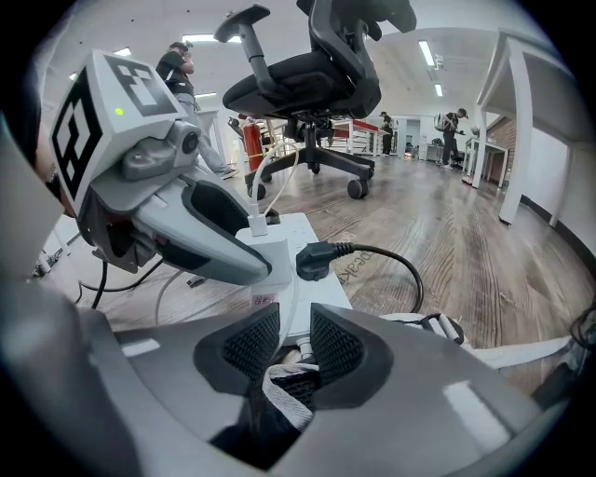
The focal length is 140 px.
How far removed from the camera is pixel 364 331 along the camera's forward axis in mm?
63

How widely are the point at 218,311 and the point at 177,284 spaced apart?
101mm

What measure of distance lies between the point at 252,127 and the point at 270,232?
1.158 meters

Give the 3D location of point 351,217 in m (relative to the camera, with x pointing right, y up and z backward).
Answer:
(0.129, 0.042, -0.312)

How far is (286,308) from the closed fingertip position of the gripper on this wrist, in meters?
0.011

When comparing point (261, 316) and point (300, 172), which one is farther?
point (300, 172)

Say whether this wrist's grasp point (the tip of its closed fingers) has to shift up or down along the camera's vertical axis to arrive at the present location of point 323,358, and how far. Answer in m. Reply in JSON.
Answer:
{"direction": "down", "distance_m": 0.036}

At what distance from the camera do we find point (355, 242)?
0.756 ft

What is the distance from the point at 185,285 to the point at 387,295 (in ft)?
0.903

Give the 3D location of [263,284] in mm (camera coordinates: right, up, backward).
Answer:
(-33, -49, -134)

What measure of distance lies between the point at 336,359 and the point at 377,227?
0.260m

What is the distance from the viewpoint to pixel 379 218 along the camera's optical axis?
0.298 meters

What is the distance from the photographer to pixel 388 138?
3704 mm

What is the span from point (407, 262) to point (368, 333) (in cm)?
13.5

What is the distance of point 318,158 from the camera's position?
553mm

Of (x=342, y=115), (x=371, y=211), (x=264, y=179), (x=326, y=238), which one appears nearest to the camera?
(x=326, y=238)

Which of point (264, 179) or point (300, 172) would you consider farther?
point (300, 172)

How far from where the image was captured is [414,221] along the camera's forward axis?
0.274 metres

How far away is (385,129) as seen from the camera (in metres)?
3.508

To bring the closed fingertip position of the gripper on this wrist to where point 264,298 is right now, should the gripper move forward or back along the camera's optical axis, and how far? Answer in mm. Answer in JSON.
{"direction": "forward", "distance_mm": 24}

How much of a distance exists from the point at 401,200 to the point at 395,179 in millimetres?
420

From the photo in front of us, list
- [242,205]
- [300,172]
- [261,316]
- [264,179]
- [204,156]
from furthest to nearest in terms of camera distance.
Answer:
[204,156] > [300,172] > [264,179] > [242,205] > [261,316]

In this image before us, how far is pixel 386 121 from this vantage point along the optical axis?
343.3cm

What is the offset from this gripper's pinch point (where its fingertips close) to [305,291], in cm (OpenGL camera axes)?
(1.6, 0.1, -1.9)

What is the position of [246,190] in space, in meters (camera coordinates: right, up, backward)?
(-0.259, 0.236, -0.691)

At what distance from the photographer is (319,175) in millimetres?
829
